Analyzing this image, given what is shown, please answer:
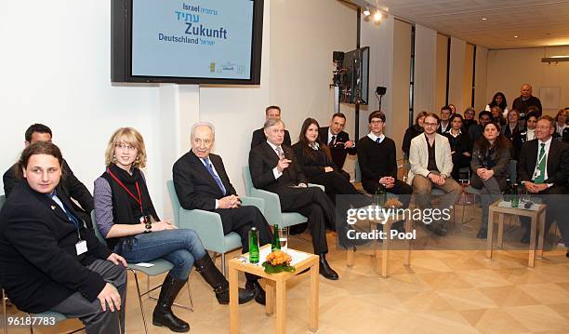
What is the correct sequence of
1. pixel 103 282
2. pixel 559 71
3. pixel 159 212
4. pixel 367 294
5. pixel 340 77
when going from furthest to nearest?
1. pixel 559 71
2. pixel 340 77
3. pixel 159 212
4. pixel 367 294
5. pixel 103 282

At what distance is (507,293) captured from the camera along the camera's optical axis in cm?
395

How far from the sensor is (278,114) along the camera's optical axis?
566 cm

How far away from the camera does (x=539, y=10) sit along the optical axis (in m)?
8.95

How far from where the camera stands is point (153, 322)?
3.40 meters

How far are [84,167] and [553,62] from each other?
1488 centimetres

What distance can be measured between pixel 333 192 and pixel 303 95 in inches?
91.3

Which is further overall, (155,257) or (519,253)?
(519,253)

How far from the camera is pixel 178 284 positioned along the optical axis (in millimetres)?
3311

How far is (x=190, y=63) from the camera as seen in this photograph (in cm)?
461

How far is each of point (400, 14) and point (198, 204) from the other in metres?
6.87

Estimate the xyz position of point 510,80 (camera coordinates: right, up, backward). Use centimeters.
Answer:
(729, 278, -1581)

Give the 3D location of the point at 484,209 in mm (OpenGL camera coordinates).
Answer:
(2299, -491, -5633)

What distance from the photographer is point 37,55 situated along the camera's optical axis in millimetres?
3803

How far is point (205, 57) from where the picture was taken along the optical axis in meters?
4.74

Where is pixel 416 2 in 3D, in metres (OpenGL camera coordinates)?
(2.20, 2.74, -8.16)

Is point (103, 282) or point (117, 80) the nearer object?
point (103, 282)

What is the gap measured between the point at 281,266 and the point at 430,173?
10.3 feet

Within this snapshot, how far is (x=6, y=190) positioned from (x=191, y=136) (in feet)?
4.60

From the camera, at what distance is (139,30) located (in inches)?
162

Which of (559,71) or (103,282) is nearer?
(103,282)

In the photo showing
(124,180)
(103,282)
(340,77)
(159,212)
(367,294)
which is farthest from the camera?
(340,77)

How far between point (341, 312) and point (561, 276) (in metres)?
2.16
